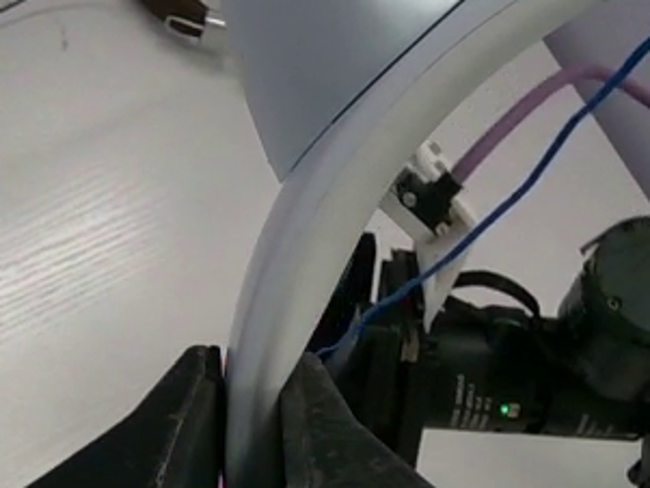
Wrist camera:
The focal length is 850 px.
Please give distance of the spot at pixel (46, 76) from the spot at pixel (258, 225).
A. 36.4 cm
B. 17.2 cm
B. 17.2 cm
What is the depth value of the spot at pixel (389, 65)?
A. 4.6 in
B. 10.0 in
A. 4.6 in
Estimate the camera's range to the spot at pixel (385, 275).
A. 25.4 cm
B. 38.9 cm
B. 38.9 cm
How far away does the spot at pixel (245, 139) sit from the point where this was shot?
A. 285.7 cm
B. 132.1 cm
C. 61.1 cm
C. 61.1 cm
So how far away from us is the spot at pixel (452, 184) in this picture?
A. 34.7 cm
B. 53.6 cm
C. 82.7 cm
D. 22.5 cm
A. 34.7 cm
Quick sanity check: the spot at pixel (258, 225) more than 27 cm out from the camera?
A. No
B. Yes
B. Yes
